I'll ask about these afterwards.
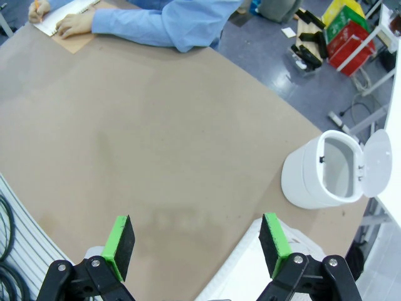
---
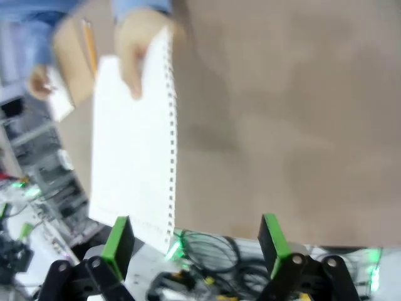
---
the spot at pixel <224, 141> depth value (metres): 0.369
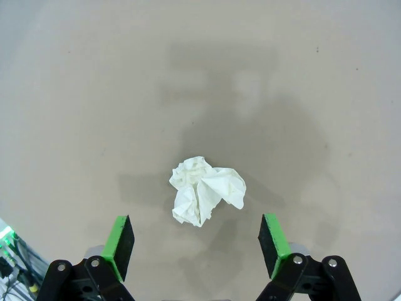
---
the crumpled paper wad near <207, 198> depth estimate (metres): 0.160
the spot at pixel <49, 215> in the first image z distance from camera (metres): 0.393
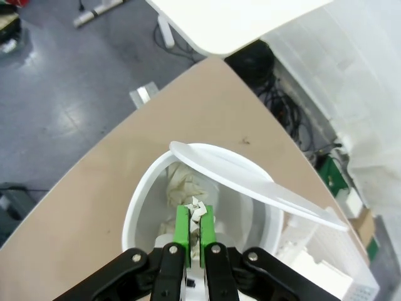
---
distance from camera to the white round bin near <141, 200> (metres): 0.168
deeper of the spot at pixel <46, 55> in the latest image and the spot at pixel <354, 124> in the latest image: spot at pixel <354, 124> in the latest image
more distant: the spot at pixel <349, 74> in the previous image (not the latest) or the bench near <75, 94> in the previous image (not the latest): bench near <75, 94> in the previous image (not the latest)
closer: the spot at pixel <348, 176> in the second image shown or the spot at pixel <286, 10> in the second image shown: spot at pixel <286, 10> in the second image shown
